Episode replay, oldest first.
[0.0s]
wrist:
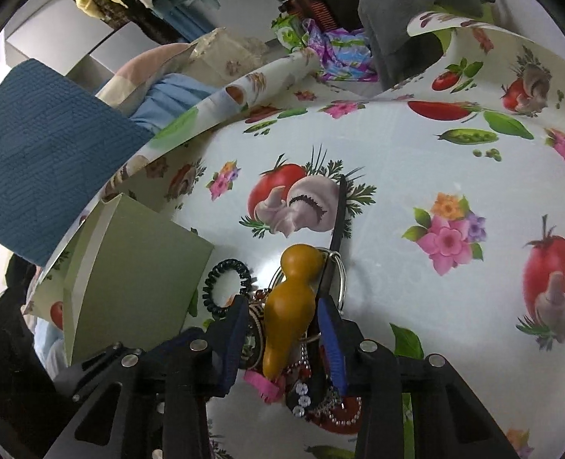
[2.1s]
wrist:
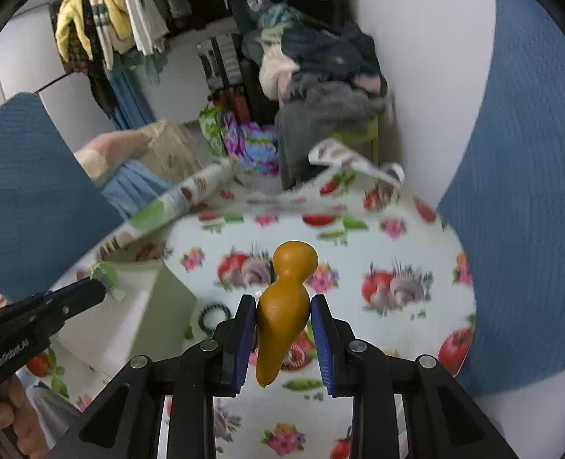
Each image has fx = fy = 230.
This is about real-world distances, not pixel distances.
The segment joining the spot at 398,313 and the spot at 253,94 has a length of 148.6 cm.
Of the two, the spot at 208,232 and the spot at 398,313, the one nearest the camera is the spot at 398,313.
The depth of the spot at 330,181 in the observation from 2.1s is 68.0 cm.
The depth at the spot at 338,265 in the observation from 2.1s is 36.9 cm.
